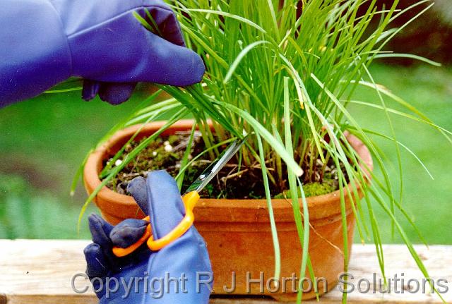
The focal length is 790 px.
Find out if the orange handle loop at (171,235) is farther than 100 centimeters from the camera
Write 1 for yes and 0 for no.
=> 0
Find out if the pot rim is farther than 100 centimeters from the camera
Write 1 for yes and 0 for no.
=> 0
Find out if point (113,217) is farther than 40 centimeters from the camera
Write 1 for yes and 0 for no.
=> 1
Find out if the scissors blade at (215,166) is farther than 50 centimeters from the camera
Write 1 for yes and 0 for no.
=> 1
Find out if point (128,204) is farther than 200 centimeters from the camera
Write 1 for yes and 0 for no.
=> 0
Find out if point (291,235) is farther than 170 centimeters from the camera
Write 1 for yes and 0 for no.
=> 0
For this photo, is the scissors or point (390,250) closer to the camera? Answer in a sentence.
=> It looks like the scissors is nearer.
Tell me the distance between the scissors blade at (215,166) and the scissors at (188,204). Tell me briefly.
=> 7.5 centimeters or so.
